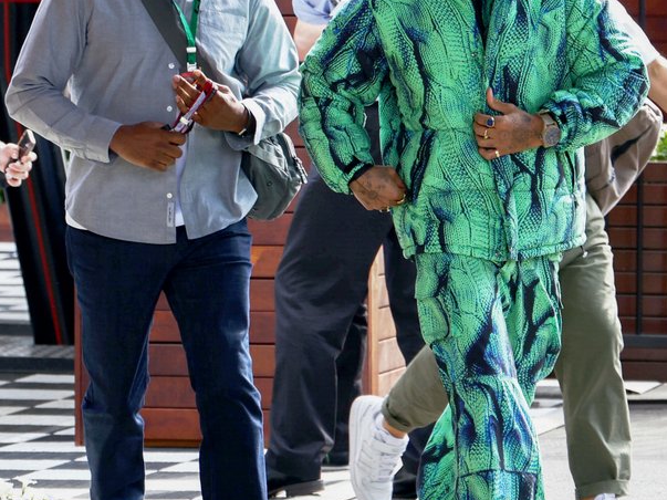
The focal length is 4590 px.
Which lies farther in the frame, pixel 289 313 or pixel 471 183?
pixel 289 313

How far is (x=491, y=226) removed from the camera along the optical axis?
33.1 ft

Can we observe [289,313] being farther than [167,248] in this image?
Yes

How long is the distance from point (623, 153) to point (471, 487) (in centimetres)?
251

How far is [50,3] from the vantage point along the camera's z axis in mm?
10677

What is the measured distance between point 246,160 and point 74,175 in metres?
0.41

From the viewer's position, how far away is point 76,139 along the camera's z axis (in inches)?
414

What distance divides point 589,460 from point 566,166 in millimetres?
1865

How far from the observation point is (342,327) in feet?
45.3

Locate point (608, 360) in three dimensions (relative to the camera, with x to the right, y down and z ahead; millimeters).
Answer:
(720, 288, 12014)

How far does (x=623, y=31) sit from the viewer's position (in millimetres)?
10332

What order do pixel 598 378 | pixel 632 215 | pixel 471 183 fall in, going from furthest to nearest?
pixel 632 215, pixel 598 378, pixel 471 183

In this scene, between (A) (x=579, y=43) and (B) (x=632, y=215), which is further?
(B) (x=632, y=215)

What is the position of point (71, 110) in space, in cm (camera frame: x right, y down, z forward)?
(-60, -32, 1056)

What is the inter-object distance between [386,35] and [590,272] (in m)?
2.00

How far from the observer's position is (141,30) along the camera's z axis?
10.6 m

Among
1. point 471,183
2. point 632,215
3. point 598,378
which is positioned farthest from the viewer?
point 632,215

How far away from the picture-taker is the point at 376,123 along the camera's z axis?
12983mm

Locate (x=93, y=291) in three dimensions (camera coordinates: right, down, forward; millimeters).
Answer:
(-561, 97, 10732)

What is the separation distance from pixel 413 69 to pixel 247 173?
83cm

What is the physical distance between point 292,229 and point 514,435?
3815 millimetres

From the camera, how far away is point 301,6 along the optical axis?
545 inches

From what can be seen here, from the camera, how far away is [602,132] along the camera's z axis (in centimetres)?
1015
